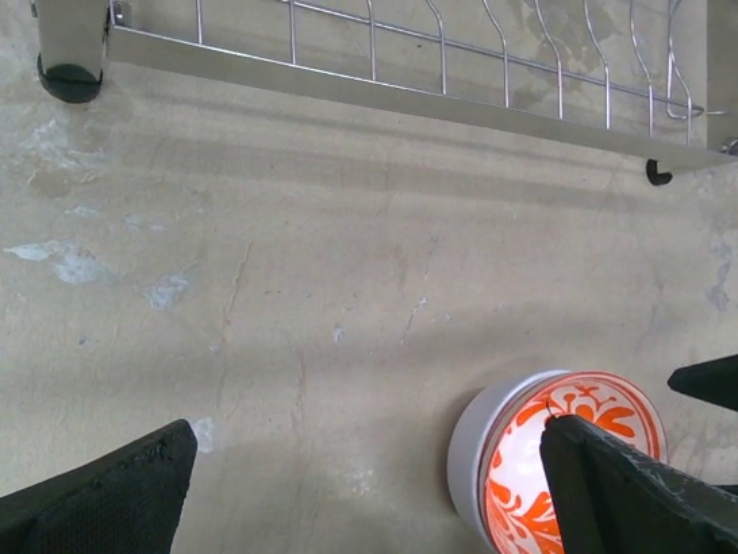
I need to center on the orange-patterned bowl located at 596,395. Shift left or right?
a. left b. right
b.
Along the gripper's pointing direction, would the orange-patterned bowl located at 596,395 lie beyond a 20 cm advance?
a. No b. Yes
a.
